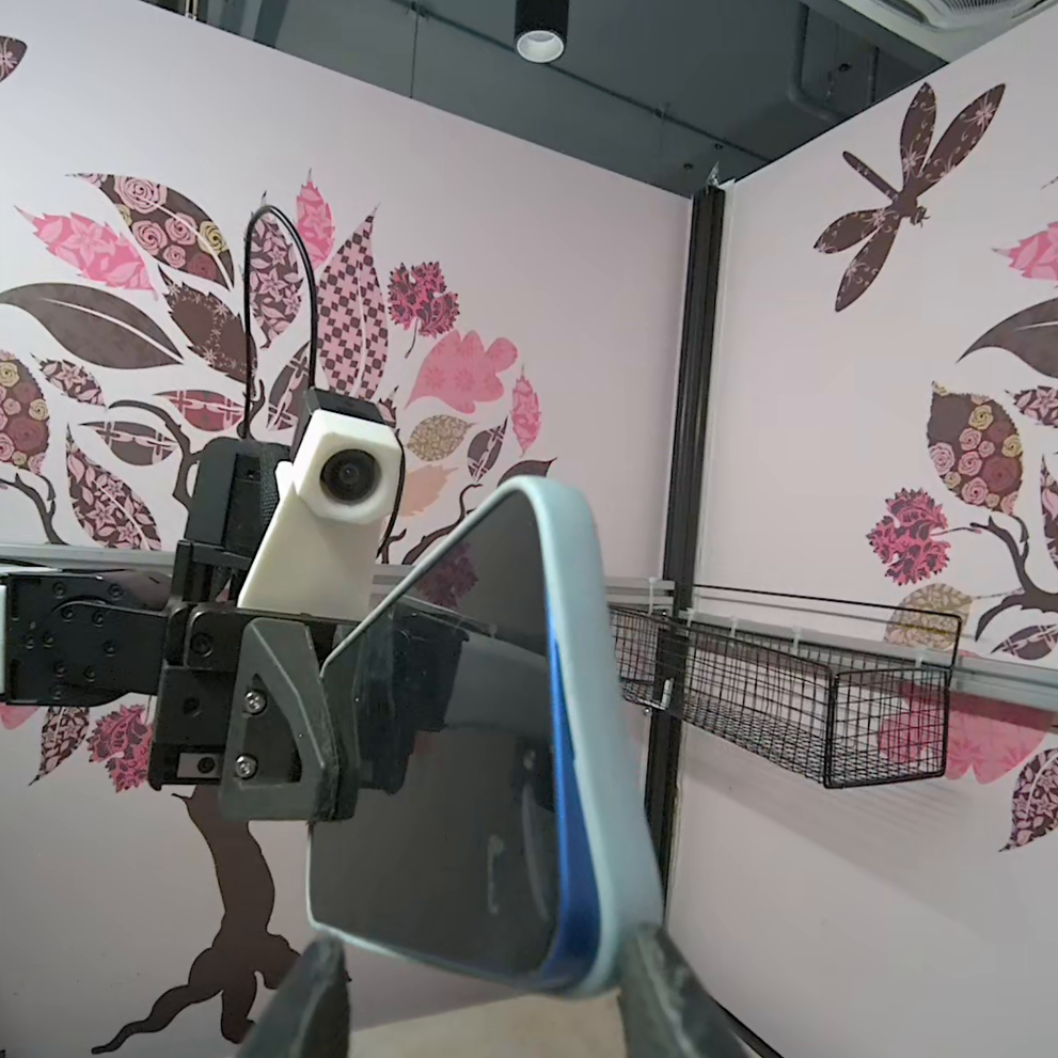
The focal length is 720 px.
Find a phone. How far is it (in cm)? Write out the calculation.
Position in the image: (480, 868)
Edges: (423, 561), (498, 980)
Size in pixels = sqrt((498 - 423)^2 + (980 - 561)^2) = 426 px
Real size: about 7.6 cm
Depth = focal length * real size / size in pixels = 720 * 7.6 / 426 = 12.8 cm
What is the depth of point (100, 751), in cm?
70.3
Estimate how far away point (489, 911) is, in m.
0.114
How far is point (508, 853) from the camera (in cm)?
10.9
